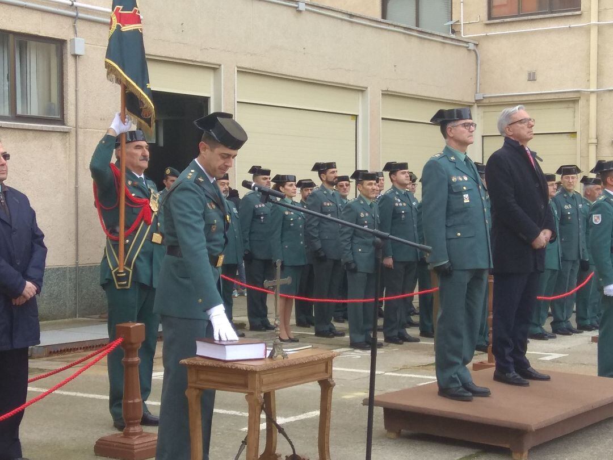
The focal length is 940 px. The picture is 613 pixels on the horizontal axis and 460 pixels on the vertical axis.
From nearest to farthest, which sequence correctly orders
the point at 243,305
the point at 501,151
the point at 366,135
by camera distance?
1. the point at 501,151
2. the point at 243,305
3. the point at 366,135

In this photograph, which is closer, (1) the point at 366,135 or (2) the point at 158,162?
(2) the point at 158,162

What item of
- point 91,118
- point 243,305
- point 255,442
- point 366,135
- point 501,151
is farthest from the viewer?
point 366,135

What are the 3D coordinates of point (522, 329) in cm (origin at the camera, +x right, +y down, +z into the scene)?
(170, 78, 744)

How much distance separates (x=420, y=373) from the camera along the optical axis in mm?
9320

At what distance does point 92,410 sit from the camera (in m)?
7.57

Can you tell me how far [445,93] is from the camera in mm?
20641

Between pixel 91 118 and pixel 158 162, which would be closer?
pixel 91 118

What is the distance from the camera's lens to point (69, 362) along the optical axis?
9867 mm

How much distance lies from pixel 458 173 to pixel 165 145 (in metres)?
9.62

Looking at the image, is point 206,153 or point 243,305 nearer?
point 206,153

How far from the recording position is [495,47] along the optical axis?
2139 centimetres

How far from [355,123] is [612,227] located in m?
10.6

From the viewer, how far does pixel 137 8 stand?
7.40 metres

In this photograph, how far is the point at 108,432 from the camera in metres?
6.87

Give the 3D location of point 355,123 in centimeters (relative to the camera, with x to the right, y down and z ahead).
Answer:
(95, -209, 1858)

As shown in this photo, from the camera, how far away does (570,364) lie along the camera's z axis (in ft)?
33.2

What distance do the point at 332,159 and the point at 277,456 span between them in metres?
12.5

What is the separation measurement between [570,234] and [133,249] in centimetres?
776

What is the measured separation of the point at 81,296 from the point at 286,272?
2853 mm

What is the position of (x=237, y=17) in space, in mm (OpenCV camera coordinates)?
(-1134, -3497, 15539)

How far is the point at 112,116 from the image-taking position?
43.6 feet

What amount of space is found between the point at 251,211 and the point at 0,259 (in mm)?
7193
